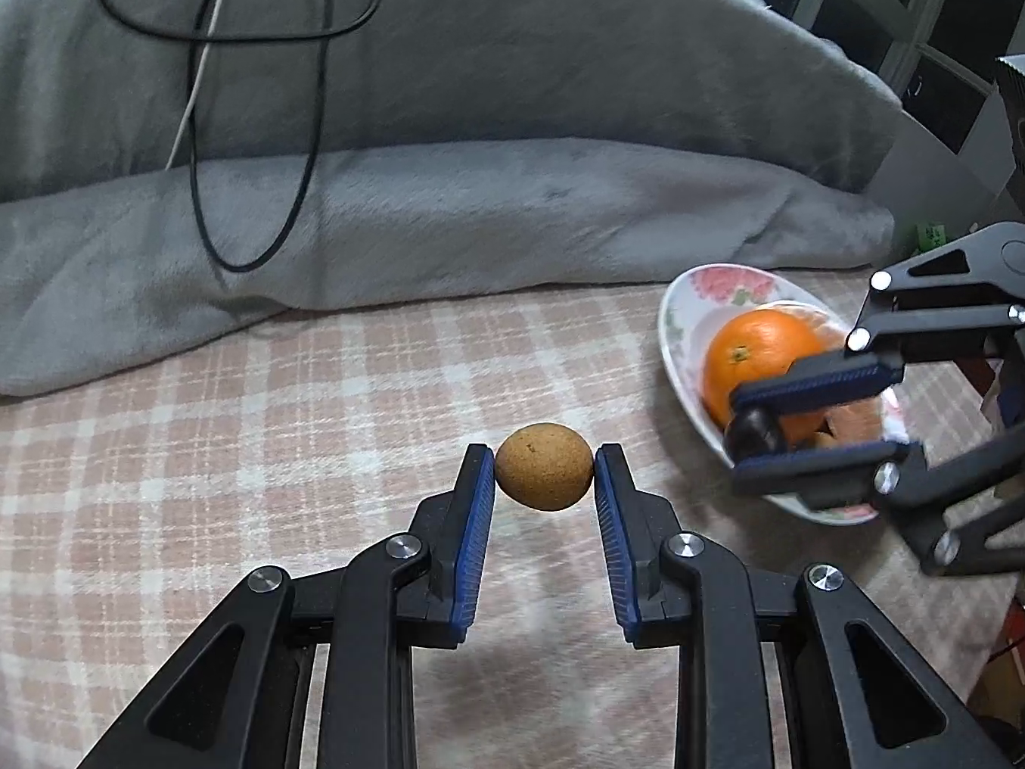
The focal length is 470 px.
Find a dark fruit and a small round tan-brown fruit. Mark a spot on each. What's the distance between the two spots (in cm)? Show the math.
Dark fruit: pixel (753, 431), depth ≈ 13.2 cm
Small round tan-brown fruit: pixel (545, 467), depth ≈ 11.5 cm
Difference in the image plane ≈ 6.4 cm
Depth difference = 13.2 - 11.5 = 1.7 cm
Distance = √(difference in the image plane² + depth difference²) = √(6.4² + 1.7²) = 6.6 cm
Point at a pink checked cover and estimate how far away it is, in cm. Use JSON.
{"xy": [212, 440], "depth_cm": 15.7}
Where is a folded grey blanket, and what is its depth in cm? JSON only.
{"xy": [417, 137], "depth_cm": 22.9}
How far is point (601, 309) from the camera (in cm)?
27.5
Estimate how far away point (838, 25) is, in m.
1.10
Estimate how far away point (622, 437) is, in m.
0.22
